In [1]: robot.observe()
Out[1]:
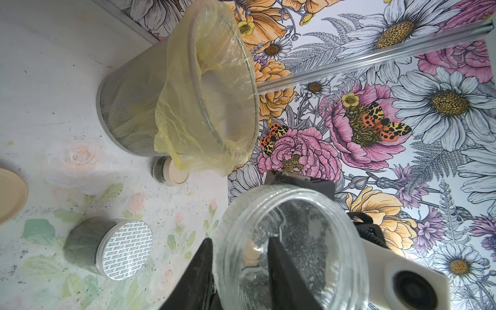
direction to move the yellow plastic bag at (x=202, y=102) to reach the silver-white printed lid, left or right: left
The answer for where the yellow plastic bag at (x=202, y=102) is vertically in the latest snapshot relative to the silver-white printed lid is up.
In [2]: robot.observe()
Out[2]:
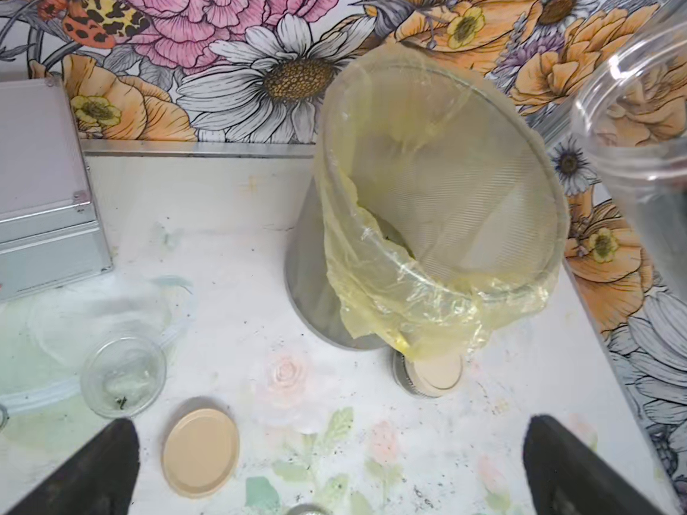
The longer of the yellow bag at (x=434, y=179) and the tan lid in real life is the yellow bag.
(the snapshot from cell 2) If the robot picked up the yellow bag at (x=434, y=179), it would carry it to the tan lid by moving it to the left in the frame.
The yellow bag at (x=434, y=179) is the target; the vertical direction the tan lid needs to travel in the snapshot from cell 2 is up.
